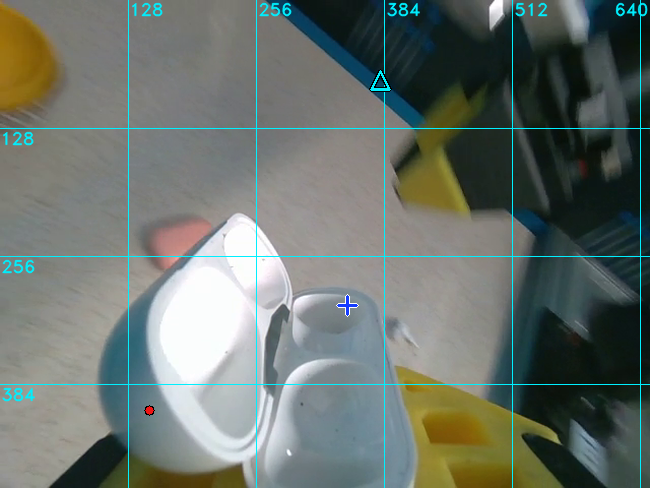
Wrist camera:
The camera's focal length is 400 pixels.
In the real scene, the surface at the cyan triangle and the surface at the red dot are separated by 74.5 cm, point to point.
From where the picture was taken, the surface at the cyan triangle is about 71.0 cm away.
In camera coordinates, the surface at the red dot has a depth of 4.4 cm.
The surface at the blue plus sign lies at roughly 8.9 cm from the camera.
